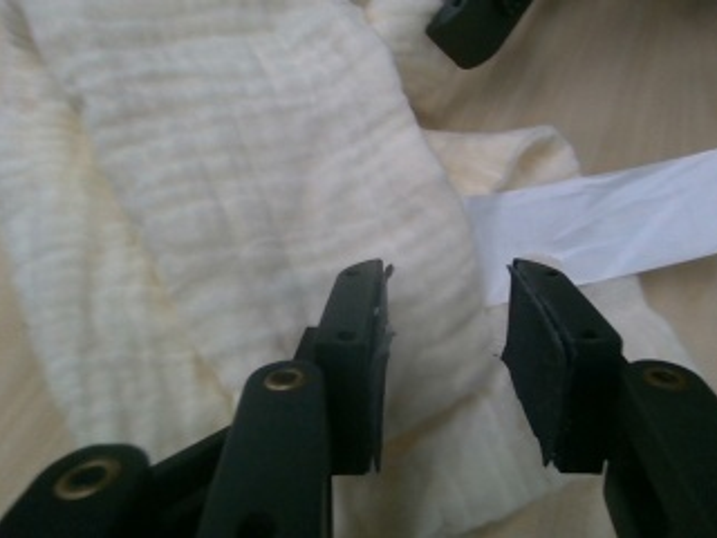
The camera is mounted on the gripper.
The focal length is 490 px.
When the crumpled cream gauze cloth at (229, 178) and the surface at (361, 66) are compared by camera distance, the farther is the surface at (361, 66).
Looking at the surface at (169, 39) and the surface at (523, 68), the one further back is the surface at (523, 68).
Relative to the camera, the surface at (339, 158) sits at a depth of 4.9 inches.
